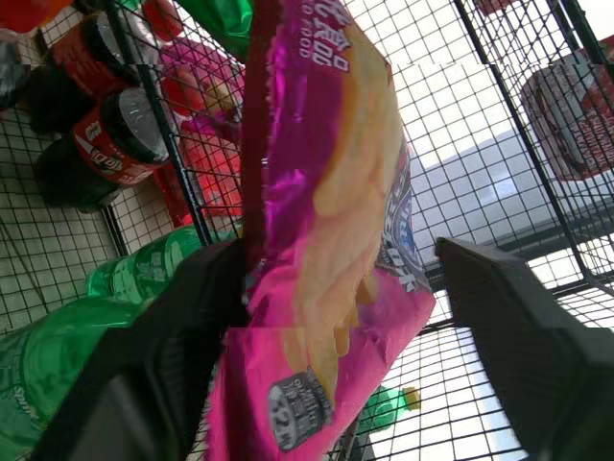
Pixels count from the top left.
Does the point at x=19, y=277 or the point at x=558, y=438 sit farther from the camera? Answer: The point at x=19, y=277
From where the camera sits, does the point at x=288, y=395 lie nearer than the point at x=371, y=161? Answer: Yes
Verify: the point at x=514, y=271 has smaller depth from the camera than the point at x=349, y=258. Answer: Yes
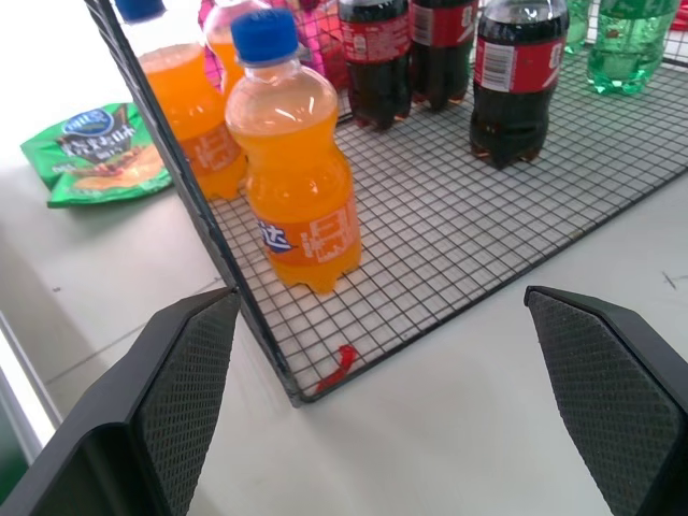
Does the point at x=229, y=212 or the point at x=405, y=263 sit farther from the camera? Answer: The point at x=229, y=212
From where the camera sits, does the point at x=298, y=232 lie nearer than the point at x=416, y=199? Answer: Yes
Verify: the point at x=417, y=117 has smaller depth from the camera than the point at x=371, y=29. Answer: No
